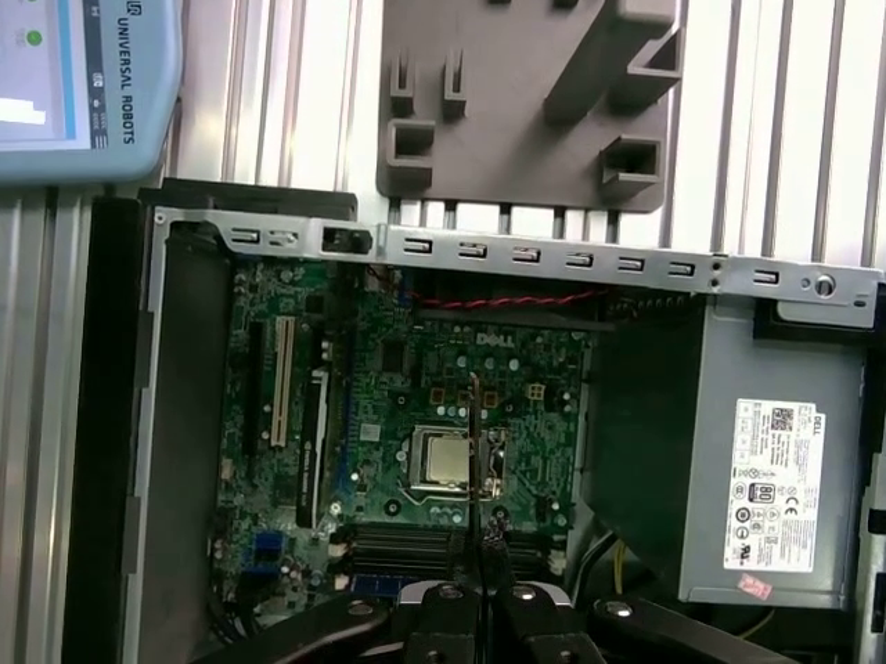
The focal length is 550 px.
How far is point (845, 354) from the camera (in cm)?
24.5
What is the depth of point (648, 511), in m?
0.28
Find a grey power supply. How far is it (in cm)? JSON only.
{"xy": [775, 472], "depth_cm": 24.5}
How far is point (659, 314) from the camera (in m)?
0.29
